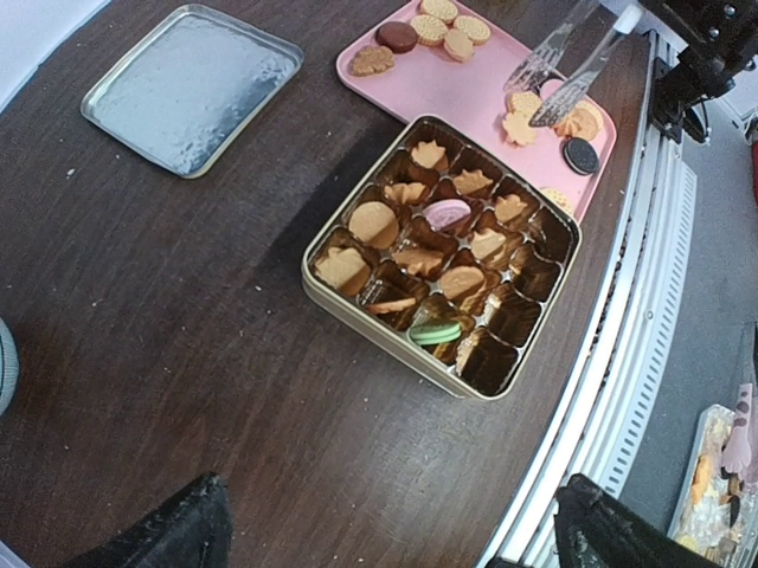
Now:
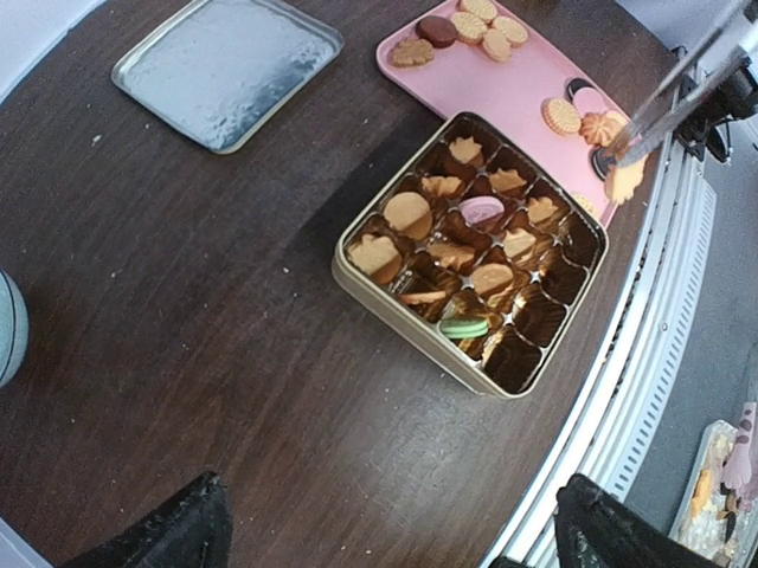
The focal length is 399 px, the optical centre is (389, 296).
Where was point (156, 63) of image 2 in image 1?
[123, 93]
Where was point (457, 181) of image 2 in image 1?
[421, 187]
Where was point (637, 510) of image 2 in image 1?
[635, 503]
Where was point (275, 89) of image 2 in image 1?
[238, 109]
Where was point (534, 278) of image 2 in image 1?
[505, 278]
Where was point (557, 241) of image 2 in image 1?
[527, 239]
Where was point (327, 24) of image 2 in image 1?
[287, 40]
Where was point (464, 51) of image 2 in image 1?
[425, 54]
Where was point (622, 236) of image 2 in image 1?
[599, 226]
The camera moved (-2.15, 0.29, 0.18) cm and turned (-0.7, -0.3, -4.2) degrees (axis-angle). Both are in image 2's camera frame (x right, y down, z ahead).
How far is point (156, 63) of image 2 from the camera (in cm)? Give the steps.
Same point in image 1: (123, 93)
Lens distortion: too large to triangulate
Estimated depth: about 31.4 cm
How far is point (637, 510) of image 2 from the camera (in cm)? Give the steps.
Same point in image 1: (635, 503)
Lens distortion: too large to triangulate
Estimated depth: about 34.8 cm
